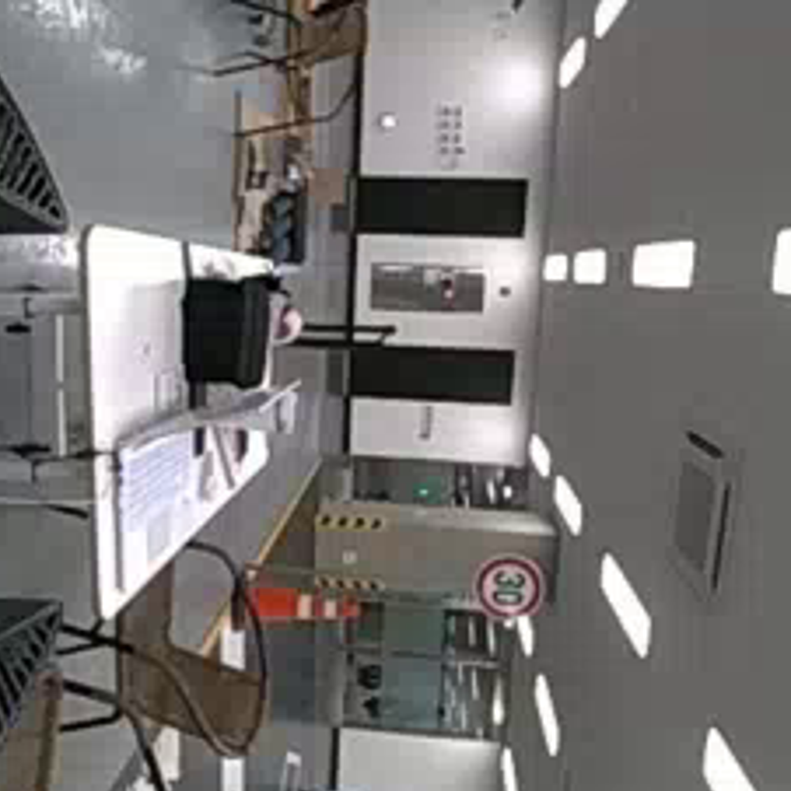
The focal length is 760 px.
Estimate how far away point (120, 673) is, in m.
1.986
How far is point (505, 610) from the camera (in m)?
5.011
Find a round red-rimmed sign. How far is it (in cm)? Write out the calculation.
Pixel: (512, 575)
Edges: (477, 588), (540, 588)
Size in the image = 540 - 477 = 63 px
Physical size: about 41.4 cm
Distance = focal length * physical size / size in the image = 760 * 41.4 / 63 = 499.4 cm
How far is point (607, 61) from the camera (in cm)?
716.8
